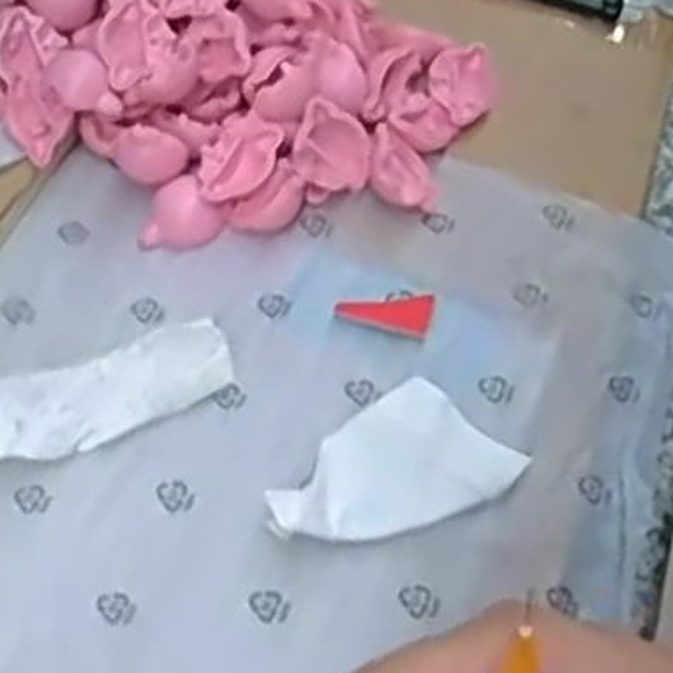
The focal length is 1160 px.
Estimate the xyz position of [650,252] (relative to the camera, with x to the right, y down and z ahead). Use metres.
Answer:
(0.118, -0.032, 0.438)

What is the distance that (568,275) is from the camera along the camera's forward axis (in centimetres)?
42.8

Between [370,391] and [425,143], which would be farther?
[425,143]

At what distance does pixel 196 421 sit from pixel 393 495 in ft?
0.232

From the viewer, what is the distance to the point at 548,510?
39.1 cm

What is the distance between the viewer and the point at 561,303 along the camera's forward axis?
422 millimetres

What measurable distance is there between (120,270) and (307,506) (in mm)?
121

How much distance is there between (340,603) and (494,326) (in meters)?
0.111

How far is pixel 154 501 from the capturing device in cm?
38.4

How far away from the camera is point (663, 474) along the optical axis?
40.6 cm

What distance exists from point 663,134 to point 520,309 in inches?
4.76

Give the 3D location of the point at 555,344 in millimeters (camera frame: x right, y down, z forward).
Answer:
(77, 2, 416)

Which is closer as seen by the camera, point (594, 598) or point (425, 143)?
point (594, 598)

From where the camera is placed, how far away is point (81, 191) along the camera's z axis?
1.458ft

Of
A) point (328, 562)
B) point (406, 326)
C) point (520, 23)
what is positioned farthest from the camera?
point (520, 23)

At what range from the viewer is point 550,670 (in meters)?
0.257

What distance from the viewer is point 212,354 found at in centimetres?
39.9

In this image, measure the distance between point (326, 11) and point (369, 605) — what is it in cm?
24.2

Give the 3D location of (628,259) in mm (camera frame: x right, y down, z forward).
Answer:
(109, -29, 438)

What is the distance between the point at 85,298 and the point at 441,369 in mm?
131

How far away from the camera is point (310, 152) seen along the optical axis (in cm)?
42.7

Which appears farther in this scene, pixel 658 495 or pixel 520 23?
pixel 520 23

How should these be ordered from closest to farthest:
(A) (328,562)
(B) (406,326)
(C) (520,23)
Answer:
(A) (328,562) < (B) (406,326) < (C) (520,23)
